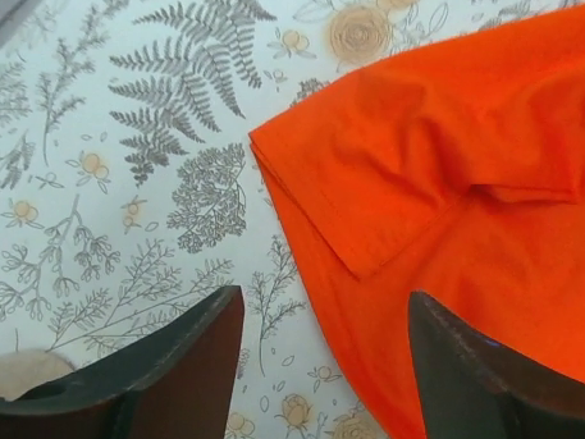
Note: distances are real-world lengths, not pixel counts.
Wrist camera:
Quick check: how far is pixel (515,330) from pixel (522,297)? 2.0cm
What's the range from the camera to pixel (80,200)? 34.4cm
Identify whichever of pixel (515,330) and pixel (269,120) lies farther from the camera. Pixel (269,120)
Find the real distance, not the image one, between pixel (236,437) and pixel (493,119). 24.6cm
Say the depth of pixel (493,119). 27.9cm
need distance pixel (430,229) to pixel (269,120) 11.8cm
What is the depth value of pixel (430,229)? 29.7cm
